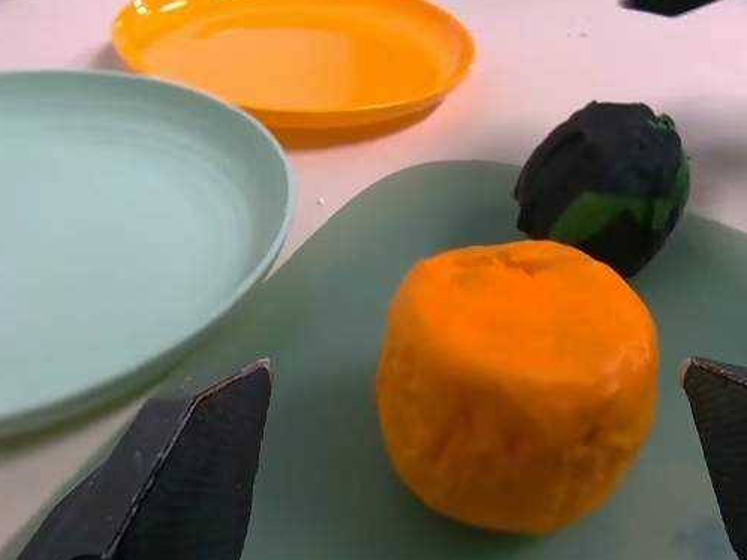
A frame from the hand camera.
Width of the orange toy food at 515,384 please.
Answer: About 61 millimeters.
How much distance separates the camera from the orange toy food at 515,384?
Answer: About 112 millimeters.
